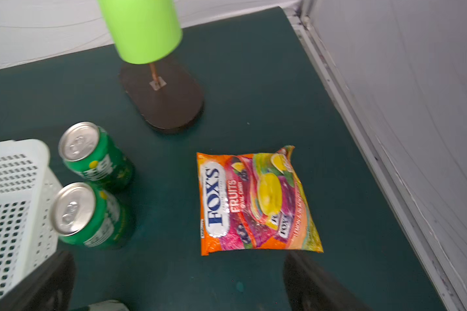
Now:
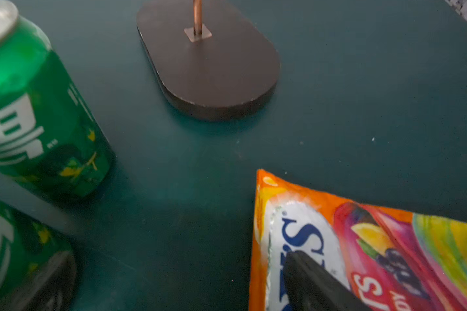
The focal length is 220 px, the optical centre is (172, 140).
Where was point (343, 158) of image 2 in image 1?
[235, 136]
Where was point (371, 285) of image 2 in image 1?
[233, 182]
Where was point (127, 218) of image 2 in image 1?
[147, 189]
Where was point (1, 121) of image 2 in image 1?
[101, 165]
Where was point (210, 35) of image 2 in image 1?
[165, 83]
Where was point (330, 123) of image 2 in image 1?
[230, 120]
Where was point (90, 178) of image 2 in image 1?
[127, 176]
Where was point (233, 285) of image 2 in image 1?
[195, 200]
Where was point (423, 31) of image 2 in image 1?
[279, 49]
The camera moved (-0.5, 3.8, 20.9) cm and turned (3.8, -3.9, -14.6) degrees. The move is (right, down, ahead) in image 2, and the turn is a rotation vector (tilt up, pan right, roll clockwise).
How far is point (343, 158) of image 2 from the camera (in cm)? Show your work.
Same point in image 1: (235, 136)
Lens distortion: small
With the camera's turn undone = (235, 136) rotated by (-3.8, 3.9, 14.6) degrees = (249, 169)
Parallax in x = 249 - 343 = -94 px
Pixels from centre = 249 - 172 = 77 px
Depth = (focal length · move right - pixels from centre · move ahead) / parallax = (220 · (-0.5) - 77 · 20.9) / (-94) = (-110 - 1609.3) / (-94) = -1719.3 / (-94) = 18.3 cm
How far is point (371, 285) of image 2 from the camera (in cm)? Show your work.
Same point in image 1: (233, 182)
Lens distortion: small, but non-square pixels can throw off triangulation
Depth ≈ 10.7 cm
